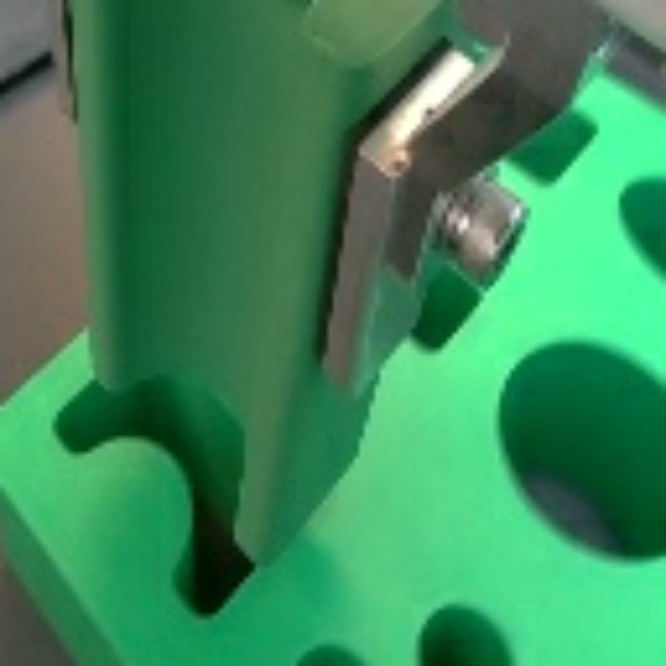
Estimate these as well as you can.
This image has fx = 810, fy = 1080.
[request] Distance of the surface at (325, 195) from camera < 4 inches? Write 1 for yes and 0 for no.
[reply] 0
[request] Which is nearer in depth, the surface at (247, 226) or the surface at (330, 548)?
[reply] The surface at (247, 226).
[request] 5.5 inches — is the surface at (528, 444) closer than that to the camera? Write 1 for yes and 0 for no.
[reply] 0
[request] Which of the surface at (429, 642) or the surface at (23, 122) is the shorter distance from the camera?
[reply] The surface at (429, 642).
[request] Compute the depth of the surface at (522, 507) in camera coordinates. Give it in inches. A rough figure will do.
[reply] 8 inches.
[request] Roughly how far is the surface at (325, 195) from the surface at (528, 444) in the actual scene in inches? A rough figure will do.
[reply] 7 inches.
